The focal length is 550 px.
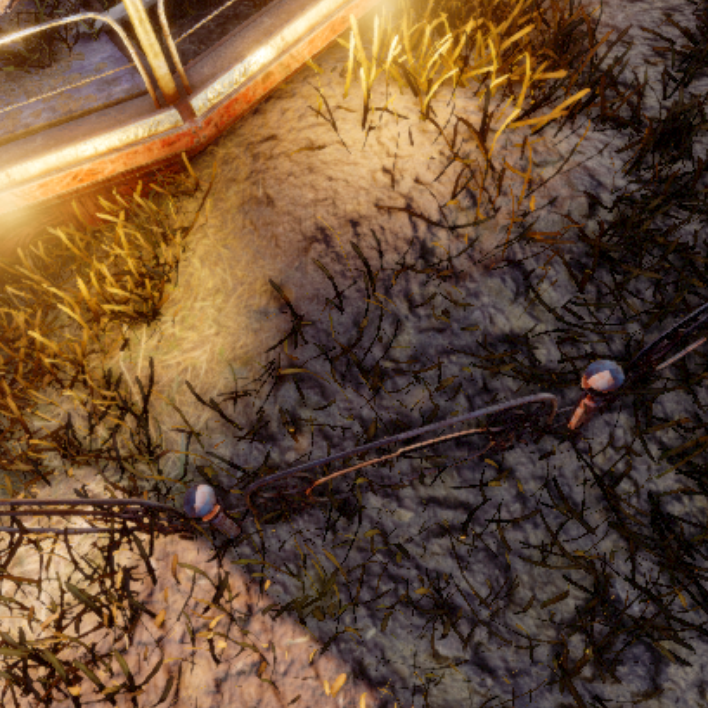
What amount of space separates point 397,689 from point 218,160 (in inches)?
140

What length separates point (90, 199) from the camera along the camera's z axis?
159 inches

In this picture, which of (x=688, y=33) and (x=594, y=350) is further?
(x=688, y=33)

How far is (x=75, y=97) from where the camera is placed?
12.6 feet

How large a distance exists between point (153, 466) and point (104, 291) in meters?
1.36

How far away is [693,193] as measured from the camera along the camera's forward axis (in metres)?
3.62

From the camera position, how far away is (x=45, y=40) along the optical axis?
4118 millimetres

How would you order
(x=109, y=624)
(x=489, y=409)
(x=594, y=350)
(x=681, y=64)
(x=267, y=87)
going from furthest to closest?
(x=681, y=64)
(x=267, y=87)
(x=594, y=350)
(x=109, y=624)
(x=489, y=409)

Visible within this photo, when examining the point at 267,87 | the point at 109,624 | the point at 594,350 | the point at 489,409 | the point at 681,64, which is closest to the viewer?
the point at 489,409

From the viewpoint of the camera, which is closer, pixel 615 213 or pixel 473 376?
pixel 473 376

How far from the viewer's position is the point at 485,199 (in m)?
3.52

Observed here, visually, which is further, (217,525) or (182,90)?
(182,90)

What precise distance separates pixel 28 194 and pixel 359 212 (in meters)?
2.13

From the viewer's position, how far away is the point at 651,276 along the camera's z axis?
321 cm

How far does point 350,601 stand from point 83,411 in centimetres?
225

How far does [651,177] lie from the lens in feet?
11.6

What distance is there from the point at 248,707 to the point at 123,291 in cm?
252

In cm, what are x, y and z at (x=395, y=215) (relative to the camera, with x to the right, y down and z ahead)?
(24, -86, 350)

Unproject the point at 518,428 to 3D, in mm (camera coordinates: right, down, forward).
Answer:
(913, 423, 3262)

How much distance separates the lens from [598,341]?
10.4 feet

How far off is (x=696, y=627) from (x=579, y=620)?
515mm

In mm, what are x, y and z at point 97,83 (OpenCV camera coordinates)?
(-1914, -2010, 3948)

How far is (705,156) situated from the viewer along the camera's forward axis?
3.88 metres
